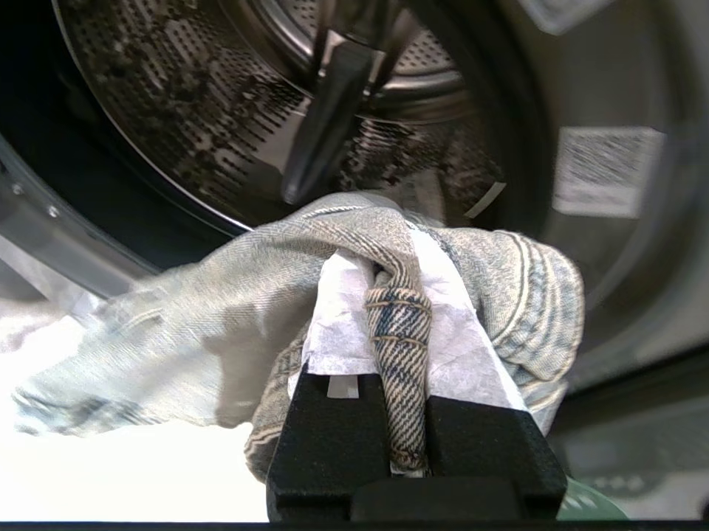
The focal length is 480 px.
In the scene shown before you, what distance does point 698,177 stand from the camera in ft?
0.694

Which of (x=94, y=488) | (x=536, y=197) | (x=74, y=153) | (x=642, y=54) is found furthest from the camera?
(x=94, y=488)

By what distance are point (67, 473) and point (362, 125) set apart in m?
0.774

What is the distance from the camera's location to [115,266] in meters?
0.554

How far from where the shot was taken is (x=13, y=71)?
37.9 cm

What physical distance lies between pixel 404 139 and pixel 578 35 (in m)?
0.627

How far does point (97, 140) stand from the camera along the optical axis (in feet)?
1.581

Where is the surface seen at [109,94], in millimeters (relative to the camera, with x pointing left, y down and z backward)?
(258, -181, -496)

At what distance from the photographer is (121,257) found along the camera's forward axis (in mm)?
547

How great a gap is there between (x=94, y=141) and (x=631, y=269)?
19.15 inches

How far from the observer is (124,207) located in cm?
51.5

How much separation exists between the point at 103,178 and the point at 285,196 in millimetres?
279

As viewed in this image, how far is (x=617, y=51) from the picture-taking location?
20.6 centimetres

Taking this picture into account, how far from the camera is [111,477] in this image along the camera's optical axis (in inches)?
30.31

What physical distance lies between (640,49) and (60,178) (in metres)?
0.480

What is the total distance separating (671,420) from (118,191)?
0.568 meters

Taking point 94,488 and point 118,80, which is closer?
point 118,80

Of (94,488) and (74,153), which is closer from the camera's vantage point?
(74,153)

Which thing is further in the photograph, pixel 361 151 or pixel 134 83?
pixel 361 151

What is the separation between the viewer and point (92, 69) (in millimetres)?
465

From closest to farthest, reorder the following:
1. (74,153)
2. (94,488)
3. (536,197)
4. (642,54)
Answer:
(642,54), (536,197), (74,153), (94,488)

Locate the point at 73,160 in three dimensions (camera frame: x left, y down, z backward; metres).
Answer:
(0.276, -0.104, -0.463)

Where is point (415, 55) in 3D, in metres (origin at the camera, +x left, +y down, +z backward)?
(-0.105, -0.367, -0.835)
